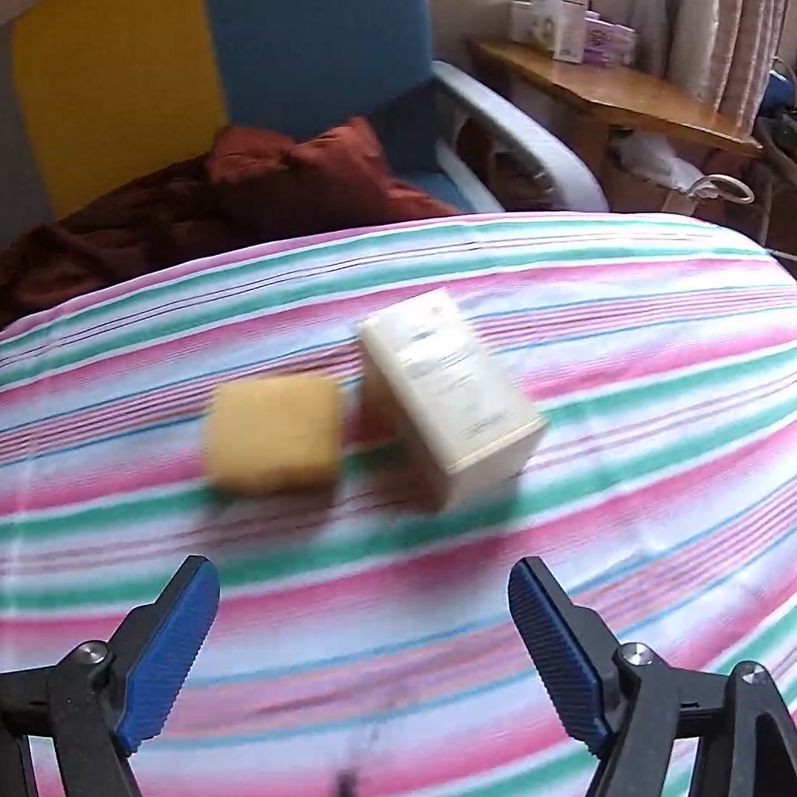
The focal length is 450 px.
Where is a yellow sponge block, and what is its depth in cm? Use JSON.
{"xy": [274, 432], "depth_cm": 21.0}
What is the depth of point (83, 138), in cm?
55.5
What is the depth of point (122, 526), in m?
0.223
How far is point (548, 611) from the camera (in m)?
0.088
